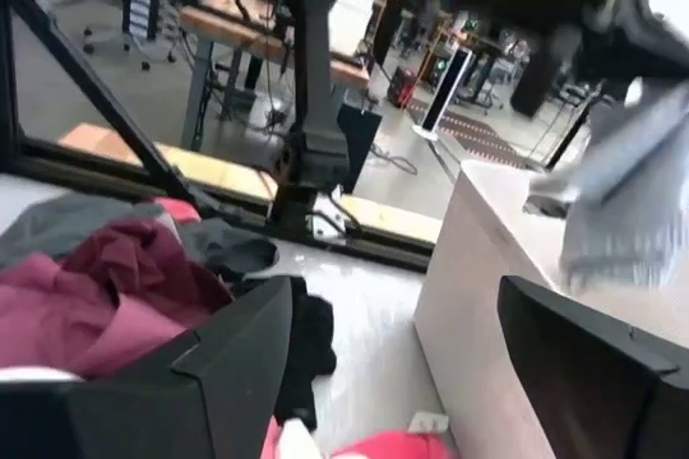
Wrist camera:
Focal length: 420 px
Operator: Left of the end effector or right of it, where's the pink garment at <73, 316>? Tell me briefly.
Robot: Left, that's it.
Operator: Please report the distance between the lens and the pink garment at <73, 316>. Tell me briefly.
Robot: I'd say 27.2cm.
Operator: Which vertical way does the arm shift, in its camera's picture, to aim straight at the pink garment at <73, 316>? Tell me briefly.
Robot: Head down to aim at the pink garment at <73, 316>.
